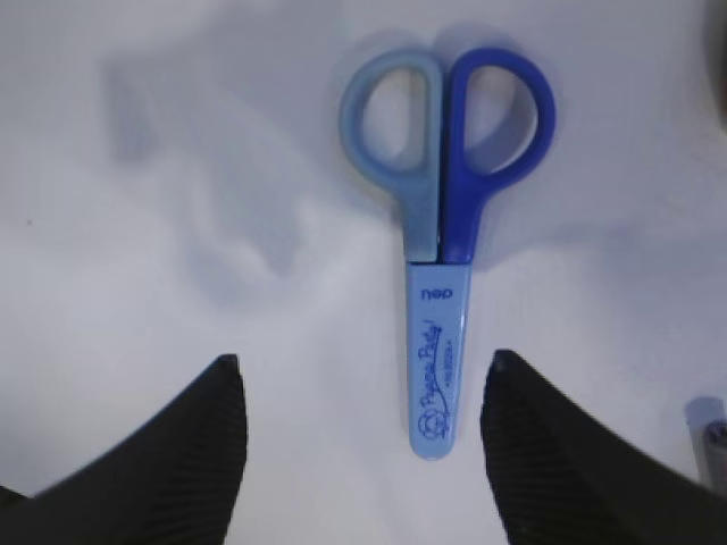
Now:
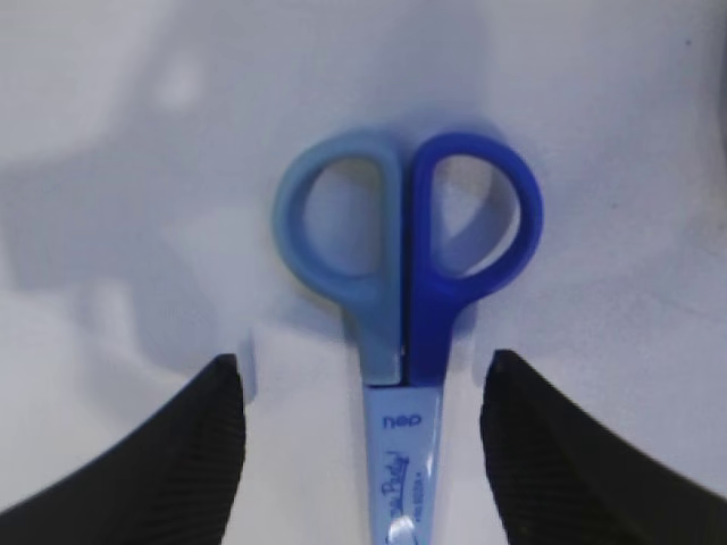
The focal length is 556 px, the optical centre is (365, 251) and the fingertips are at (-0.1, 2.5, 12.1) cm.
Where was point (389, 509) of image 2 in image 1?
[424, 373]
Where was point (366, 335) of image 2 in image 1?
[410, 219]
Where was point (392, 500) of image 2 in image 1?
[427, 364]
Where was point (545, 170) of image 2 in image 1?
[560, 84]
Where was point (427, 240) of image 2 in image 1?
[461, 140]
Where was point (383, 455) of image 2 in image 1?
[420, 323]
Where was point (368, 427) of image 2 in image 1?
[409, 298]
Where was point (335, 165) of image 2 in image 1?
[391, 74]
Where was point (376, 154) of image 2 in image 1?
[423, 66]
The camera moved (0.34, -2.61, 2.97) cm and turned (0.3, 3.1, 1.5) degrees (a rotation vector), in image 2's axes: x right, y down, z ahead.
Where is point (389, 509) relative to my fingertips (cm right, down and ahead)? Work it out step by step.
In image 1: (424, 373)
Lens distortion: small
Without the rotation = (424, 373) rotated by (-0.3, -3.1, -1.5) degrees = (397, 374)
Parallax in y = 374 - 509 = -135 px
Pixels from centre = 374 - 251 = 123 px
Depth = (focal length * move down - pixels from centre * move ahead) / parallax = (556 * (-2.61) - 123 * 2.97) / (-135) = (-1451.16 - 365.31) / (-135) = -1816.47 / (-135) = 13.5 cm
Right of the camera = (x - centre x) * depth / focal length = (389 - 365) * 13.5 / 556 = 0.6 cm
Down from the camera = (y - centre y) * depth / focal length = (509 - 251) * 13.5 / 556 = 6.3 cm
Offset = (right, down, depth) - fingertips = (0.6, 6.3, 13.5) - (-0.1, 2.5, 12.1) = (0.7, 3.8, 1.4) cm
Between the fingers? no
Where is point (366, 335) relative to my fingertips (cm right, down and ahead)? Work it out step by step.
In image 1: (410, 219)
Lens distortion: small
Without the rotation = (410, 219) rotated by (-0.3, -3.1, -1.5) degrees = (379, 221)
Parallax in y = 221 - 335 = -114 px
Pixels from centre = 221 - 251 = -30 px
Depth = (focal length * move down - pixels from centre * move ahead) / parallax = (556 * (-2.61) - (-30) * 2.97) / (-114) = (-1451.16 - (-89.1)) / (-114) = -1362.06 / (-114) = 11.9 cm
Right of the camera = (x - centre x) * depth / focal length = (366 - 365) * 11.9 / 556 = 0.0 cm
Down from the camera = (y - centre y) * depth / focal length = (335 - 251) * 11.9 / 556 = 1.8 cm
Offset = (right, down, depth) - fingertips = (0.0, 1.8, 11.9) - (-0.1, 2.5, 12.1) = (0.1, -0.7, -0.2) cm
Between the fingers? yes
